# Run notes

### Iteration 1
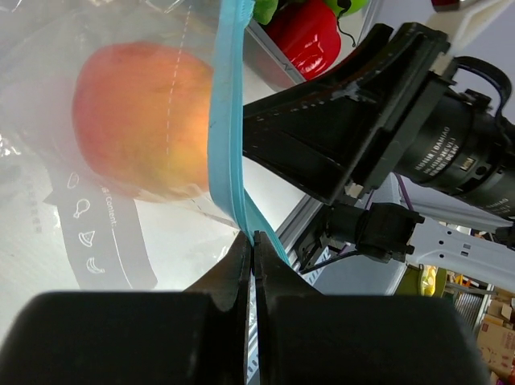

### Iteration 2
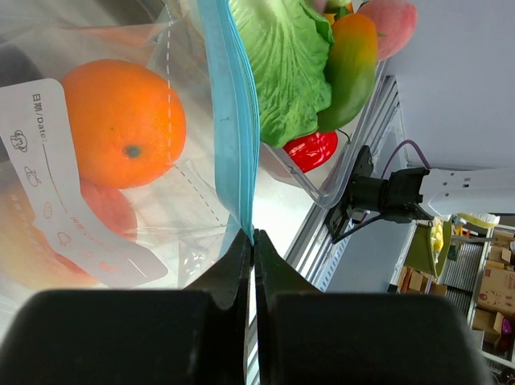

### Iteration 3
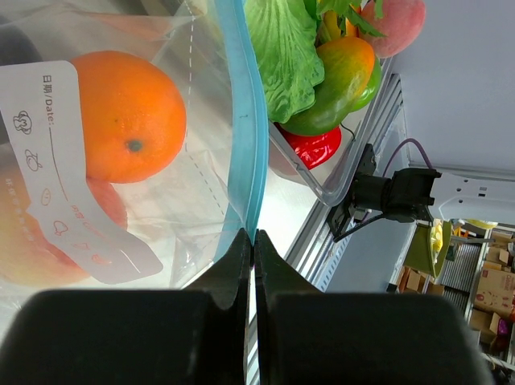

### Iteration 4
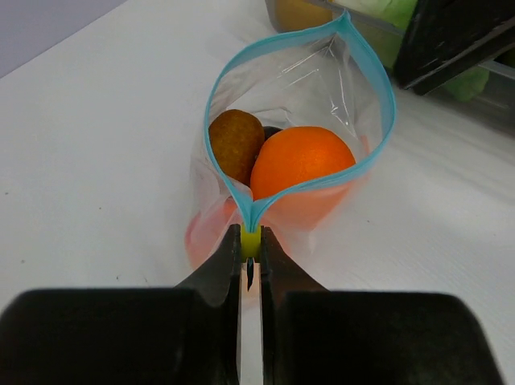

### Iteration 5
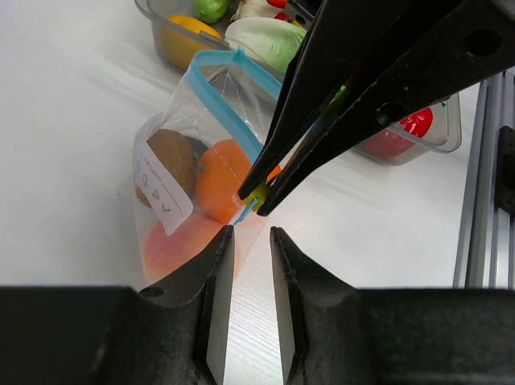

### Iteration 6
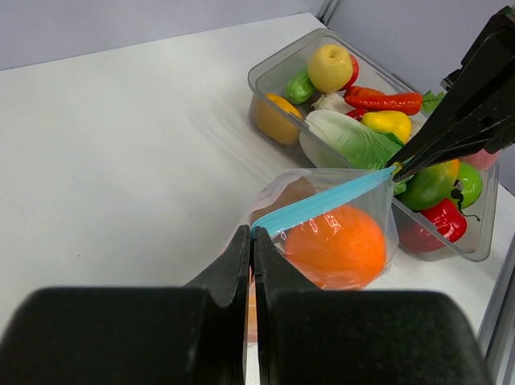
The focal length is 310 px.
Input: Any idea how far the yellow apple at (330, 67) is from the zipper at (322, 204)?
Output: 39.7 cm
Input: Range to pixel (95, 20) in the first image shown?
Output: 23.6 cm
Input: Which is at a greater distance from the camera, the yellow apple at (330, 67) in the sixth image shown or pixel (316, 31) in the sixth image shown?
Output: pixel (316, 31) in the sixth image shown
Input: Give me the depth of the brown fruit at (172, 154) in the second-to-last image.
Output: 23.0 cm
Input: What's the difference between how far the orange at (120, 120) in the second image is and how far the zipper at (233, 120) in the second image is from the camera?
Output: 3.8 cm
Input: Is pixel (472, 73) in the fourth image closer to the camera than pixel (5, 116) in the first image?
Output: no
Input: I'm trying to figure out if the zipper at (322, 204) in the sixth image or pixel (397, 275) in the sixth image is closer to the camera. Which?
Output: the zipper at (322, 204) in the sixth image
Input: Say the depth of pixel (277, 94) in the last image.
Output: 54.6 cm
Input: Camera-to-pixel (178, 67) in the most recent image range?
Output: 53.1 cm
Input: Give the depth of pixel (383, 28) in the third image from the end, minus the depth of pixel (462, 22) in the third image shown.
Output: -28.4 cm
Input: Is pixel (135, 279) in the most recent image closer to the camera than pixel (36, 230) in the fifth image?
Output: no
